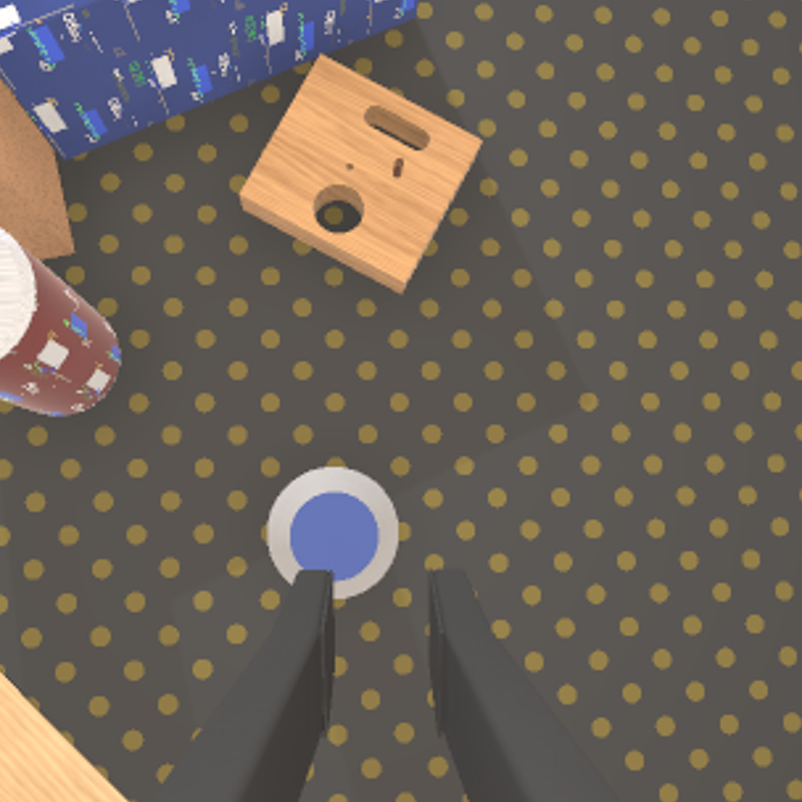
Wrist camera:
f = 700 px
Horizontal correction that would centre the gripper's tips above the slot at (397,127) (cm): 24.1
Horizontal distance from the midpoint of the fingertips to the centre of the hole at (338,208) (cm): 19.1
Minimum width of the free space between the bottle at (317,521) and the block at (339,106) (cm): 11.5
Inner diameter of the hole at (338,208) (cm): 2.9
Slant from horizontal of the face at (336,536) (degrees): 0
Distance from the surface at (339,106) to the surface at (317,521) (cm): 27.1
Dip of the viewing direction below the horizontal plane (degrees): 79
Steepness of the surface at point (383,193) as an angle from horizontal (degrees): 0
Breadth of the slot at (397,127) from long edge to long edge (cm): 1.4
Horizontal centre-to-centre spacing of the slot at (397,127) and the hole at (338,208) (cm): 5.8
